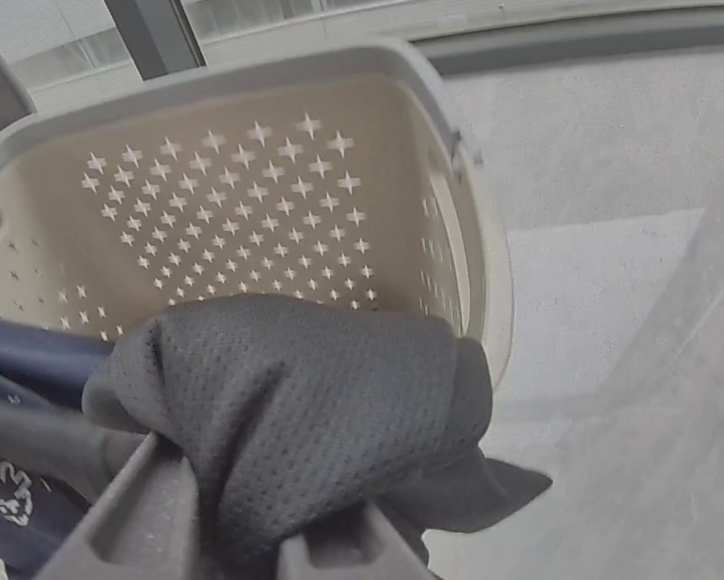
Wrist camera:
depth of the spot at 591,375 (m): 0.495
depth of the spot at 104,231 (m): 0.393
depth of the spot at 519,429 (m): 0.475
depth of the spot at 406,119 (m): 0.277
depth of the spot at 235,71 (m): 0.273
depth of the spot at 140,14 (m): 0.619
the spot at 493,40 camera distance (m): 0.833
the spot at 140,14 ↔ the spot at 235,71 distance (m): 0.579
